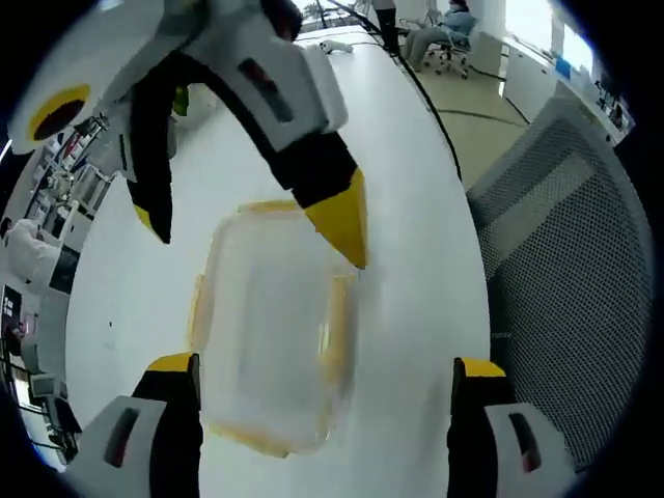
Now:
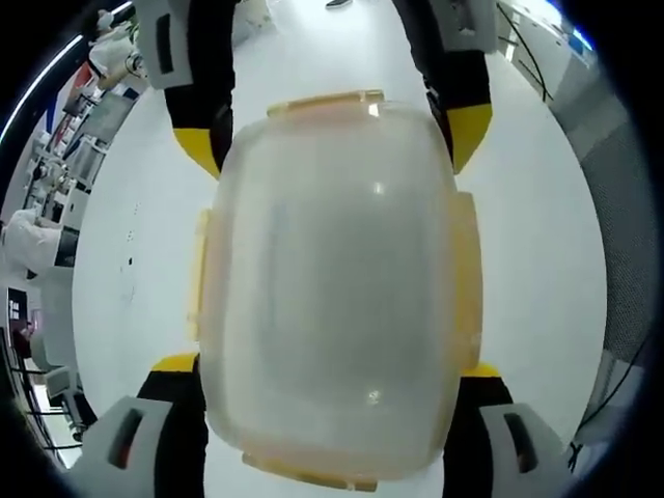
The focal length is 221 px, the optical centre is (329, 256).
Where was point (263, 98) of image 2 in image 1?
[188, 218]
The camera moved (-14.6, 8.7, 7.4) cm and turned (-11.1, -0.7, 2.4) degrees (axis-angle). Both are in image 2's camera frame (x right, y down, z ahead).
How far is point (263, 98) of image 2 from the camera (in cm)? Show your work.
In image 1: (188, 218)
Lens distortion: too large to triangulate
Depth by eye ≈ 21.1 cm
